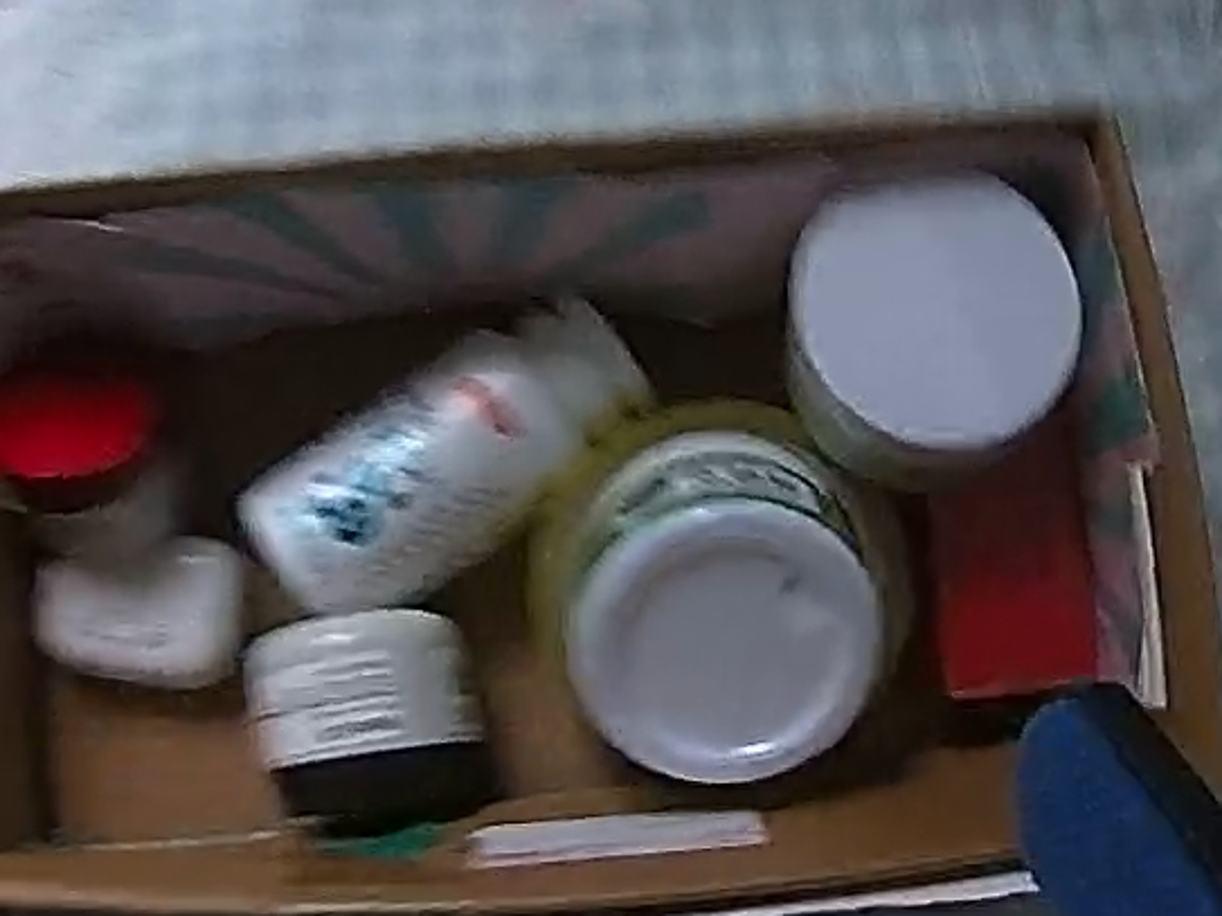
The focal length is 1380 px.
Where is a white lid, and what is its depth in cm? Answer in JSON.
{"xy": [930, 295], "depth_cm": 30.2}
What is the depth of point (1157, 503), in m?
0.27
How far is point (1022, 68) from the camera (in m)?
0.40
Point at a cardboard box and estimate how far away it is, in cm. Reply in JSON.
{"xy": [16, 793], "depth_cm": 35.7}
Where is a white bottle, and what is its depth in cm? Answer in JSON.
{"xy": [417, 489], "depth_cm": 34.5}
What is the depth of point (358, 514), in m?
0.34
